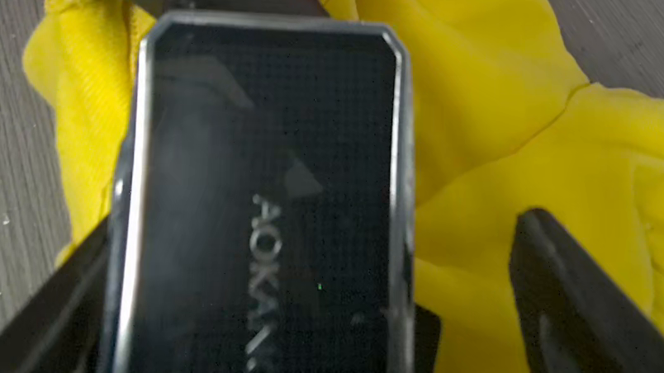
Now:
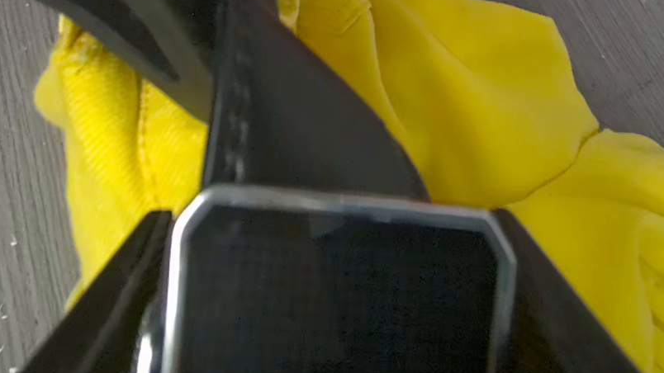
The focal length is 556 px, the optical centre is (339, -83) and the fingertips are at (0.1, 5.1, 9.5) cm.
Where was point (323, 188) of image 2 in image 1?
[253, 11]
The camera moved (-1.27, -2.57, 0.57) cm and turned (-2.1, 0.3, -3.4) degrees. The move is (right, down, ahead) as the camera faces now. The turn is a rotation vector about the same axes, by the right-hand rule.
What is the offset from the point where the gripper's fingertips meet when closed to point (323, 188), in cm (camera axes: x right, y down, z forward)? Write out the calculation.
In image 1: (253, 11)
Lens distortion: small
Without the rotation = (253, 11) rotated by (2.1, -0.3, 3.4) degrees = (246, -15)
Parallax in y = -15 − 188 = -203 px
Pixels from centre = -15 − (-83) = 68 px
Depth = (focal length × move down − pixels from centre × move ahead) / parallax = (556 × (-2.57) − 68 × 0.57) / (-203) = (-1428.92 − 38.76) / (-203) = -1467.68 / (-203) = 7.2 cm
Right of the camera ≈ -0.2 cm
Down from the camera ≈ 3.3 cm
Offset = (right, down, depth) − fingertips = (-0.2, 3.3, 7.2) − (0.1, 5.1, 9.5) = (-0.3, -1.8, -2.3) cm
Between the fingers? no
